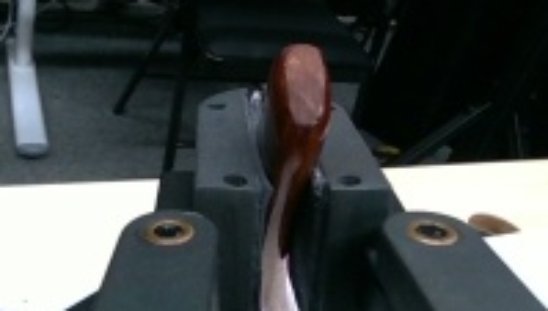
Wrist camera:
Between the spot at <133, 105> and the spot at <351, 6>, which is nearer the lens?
The spot at <133, 105>.
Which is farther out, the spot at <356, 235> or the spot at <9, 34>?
The spot at <9, 34>.
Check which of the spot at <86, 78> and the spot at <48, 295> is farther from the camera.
The spot at <86, 78>.
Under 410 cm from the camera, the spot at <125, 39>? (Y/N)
Y.
